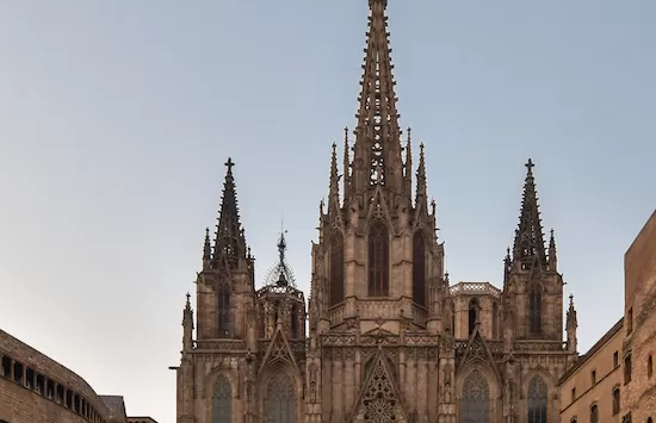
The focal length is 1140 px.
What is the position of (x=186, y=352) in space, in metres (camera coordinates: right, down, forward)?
(-7.93, 7.90, 63.46)

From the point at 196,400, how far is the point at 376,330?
10748 millimetres

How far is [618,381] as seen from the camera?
151 feet

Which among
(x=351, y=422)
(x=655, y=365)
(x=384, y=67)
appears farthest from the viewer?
(x=384, y=67)

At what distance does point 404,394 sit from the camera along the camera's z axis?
62.4 meters

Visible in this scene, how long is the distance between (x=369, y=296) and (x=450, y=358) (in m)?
6.74

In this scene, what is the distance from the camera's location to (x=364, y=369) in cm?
6247

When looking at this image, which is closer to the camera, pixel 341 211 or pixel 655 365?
pixel 655 365

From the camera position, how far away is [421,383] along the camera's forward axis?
62.7m

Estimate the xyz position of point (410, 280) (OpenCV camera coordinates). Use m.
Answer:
(4.79, 4.00, 65.40)

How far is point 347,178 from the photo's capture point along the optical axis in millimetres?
68710

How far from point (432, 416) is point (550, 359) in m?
7.62

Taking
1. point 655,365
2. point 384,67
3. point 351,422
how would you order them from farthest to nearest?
point 384,67, point 351,422, point 655,365

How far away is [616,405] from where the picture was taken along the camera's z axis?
153ft

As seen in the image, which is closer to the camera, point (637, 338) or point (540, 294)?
point (637, 338)

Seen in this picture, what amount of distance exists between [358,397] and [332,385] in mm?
1975

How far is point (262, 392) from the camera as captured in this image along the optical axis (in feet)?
205

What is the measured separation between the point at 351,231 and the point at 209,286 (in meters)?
8.92

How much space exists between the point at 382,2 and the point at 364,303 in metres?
21.3

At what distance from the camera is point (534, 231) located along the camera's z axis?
70.2 meters

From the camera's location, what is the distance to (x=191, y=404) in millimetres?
62357

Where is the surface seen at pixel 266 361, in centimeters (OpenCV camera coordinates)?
(-341, 834, 6267)

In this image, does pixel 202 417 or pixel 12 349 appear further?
pixel 202 417
